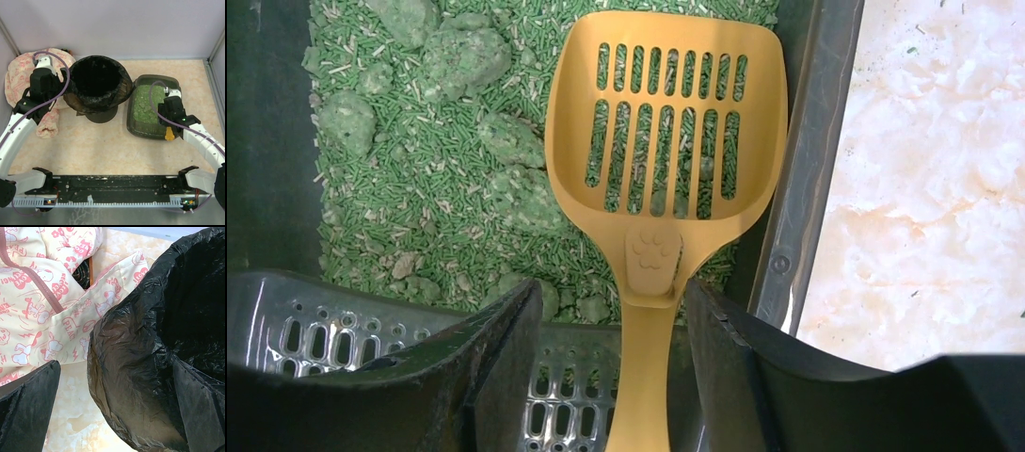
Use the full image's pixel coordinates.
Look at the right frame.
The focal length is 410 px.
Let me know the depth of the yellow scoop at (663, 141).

19.9 cm

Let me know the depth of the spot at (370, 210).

21.1 cm

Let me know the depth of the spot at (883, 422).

4.4 cm

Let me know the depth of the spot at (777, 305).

14.9 cm

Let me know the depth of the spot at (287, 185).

19.8 cm

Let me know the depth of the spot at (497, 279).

21.7 cm

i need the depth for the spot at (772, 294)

14.8 cm

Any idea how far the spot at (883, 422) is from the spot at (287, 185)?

25.2 cm

